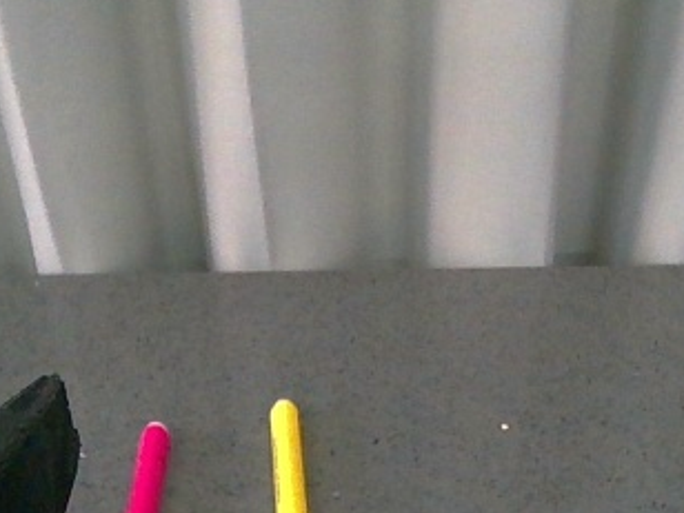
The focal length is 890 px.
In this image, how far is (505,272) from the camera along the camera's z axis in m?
0.648

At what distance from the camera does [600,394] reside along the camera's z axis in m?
0.532

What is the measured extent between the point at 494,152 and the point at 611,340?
0.485 ft

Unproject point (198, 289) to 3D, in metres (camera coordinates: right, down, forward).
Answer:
(-0.102, 0.023, 0.638)

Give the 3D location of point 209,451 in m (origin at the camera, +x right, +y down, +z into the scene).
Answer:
(-0.073, 0.108, 0.500)

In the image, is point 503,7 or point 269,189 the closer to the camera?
point 503,7

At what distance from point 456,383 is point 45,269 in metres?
0.323

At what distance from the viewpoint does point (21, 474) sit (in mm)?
88

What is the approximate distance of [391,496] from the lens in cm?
46.9

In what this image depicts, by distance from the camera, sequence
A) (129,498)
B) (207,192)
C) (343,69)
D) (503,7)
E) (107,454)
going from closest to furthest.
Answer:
(129,498) → (107,454) → (503,7) → (343,69) → (207,192)

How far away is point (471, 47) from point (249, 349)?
0.243m

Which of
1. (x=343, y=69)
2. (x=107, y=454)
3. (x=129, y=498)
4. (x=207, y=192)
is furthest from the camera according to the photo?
(x=207, y=192)

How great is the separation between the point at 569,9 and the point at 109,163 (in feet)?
1.091

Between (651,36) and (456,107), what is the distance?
14.2 cm

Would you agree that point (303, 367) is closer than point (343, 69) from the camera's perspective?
Yes

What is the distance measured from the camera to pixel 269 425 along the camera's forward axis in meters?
0.517

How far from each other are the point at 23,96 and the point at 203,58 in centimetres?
12.0

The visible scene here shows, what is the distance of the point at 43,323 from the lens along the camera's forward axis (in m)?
0.608

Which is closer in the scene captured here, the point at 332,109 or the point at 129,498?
the point at 129,498

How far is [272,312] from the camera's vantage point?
61.2 centimetres

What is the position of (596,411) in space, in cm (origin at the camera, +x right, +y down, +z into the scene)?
(14.8, 9.0, 51.9)

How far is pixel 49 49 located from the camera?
56.6cm

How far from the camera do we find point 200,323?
1.981 feet
